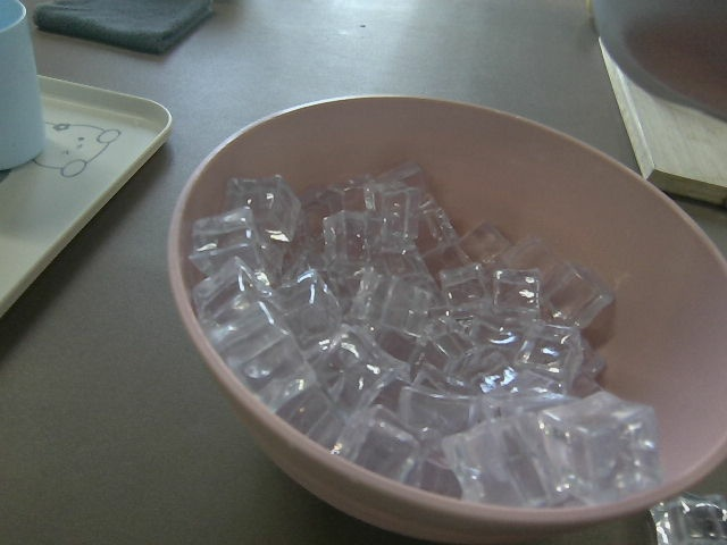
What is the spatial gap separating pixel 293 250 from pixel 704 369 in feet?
0.519

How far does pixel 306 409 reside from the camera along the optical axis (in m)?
0.151

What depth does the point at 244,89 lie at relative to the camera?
44.3 centimetres

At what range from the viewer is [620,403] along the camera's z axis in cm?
15.3

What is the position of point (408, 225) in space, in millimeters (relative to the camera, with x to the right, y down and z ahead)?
(21, -24, 248)

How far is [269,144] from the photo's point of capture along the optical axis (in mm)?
225

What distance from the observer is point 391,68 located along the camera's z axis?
19.97 inches

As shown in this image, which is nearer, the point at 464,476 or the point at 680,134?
the point at 464,476

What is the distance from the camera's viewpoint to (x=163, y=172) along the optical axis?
0.349m

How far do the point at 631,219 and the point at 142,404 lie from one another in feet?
0.757

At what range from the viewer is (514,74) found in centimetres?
53.7

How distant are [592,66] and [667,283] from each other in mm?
453

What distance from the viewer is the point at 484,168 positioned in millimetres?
268

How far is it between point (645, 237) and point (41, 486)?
0.873 ft

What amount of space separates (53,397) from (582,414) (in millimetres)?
211

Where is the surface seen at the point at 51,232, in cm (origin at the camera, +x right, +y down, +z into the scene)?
(-17.3, -2.4, 29.3)

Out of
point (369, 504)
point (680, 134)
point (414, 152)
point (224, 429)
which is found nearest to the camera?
point (369, 504)

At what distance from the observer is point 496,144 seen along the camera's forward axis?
0.856ft

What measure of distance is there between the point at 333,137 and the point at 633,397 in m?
0.169

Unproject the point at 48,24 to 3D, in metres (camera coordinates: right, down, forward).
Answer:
(-0.281, -0.224, 0.466)

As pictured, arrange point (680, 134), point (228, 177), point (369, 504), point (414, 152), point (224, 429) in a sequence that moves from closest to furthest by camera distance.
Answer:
point (369, 504), point (228, 177), point (224, 429), point (414, 152), point (680, 134)

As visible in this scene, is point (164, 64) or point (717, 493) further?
point (164, 64)

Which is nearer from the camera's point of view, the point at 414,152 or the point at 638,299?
the point at 638,299
